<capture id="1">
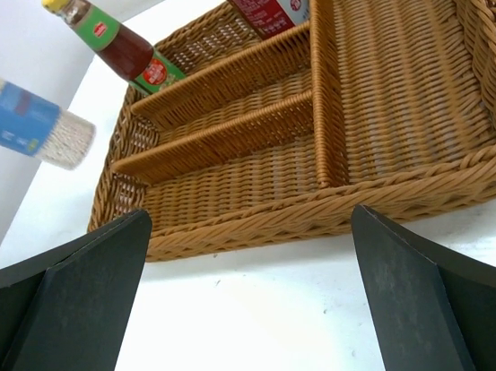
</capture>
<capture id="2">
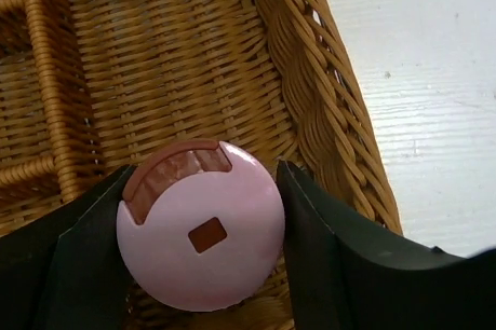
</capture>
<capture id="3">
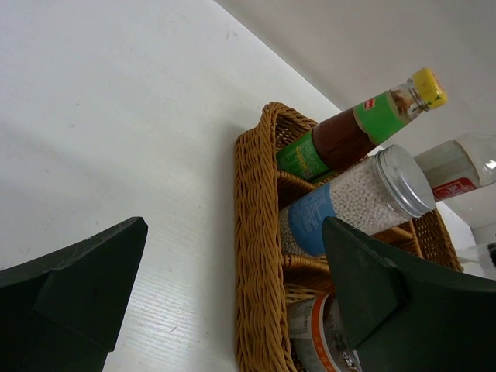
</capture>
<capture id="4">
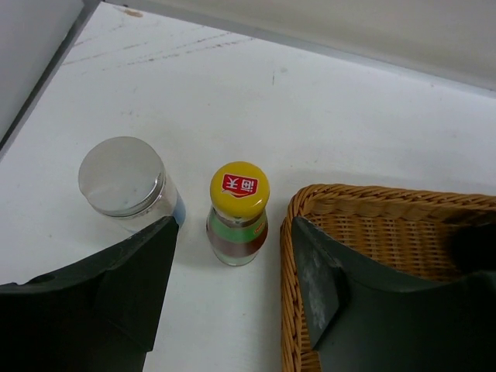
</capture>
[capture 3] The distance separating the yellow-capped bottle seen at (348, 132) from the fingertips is 171 mm.
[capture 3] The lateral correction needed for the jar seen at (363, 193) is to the right.
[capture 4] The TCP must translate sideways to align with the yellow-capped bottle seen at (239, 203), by 3 mm right.
